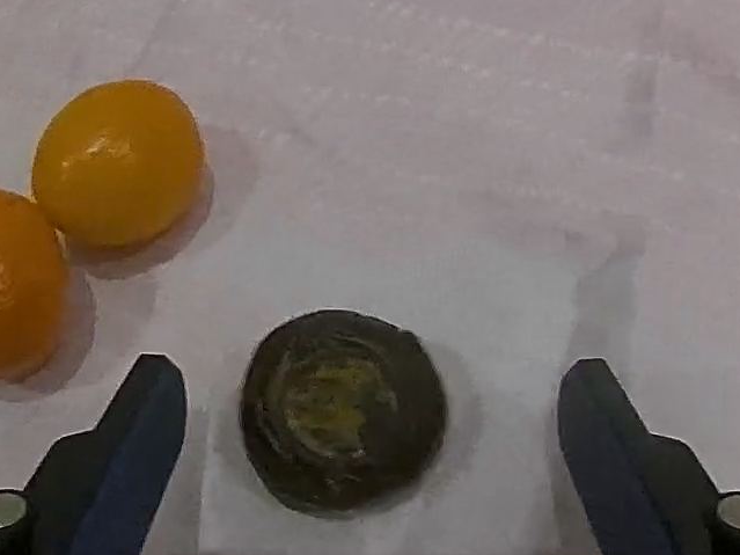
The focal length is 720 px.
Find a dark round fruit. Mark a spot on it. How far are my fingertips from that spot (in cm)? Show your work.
Where the fingertips would meet: pixel (374, 381), depth ≈ 12.9 cm
Dark round fruit: pixel (343, 414), depth ≈ 11.6 cm
Ahead = object depth − fingertip depth = 11.6 − 12.9 = -1.3 cm
Right of the fingertips ≈ -0.5 cm
Down from the fingertips ≈ 0.2 cm
Straight-line distance = √(ahead² + right² + down²) = √((-1.3)² + (-0.5)² + 0.2²) = 1.4 cm
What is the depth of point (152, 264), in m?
0.155
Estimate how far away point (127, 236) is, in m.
0.145
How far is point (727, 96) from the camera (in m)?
0.177
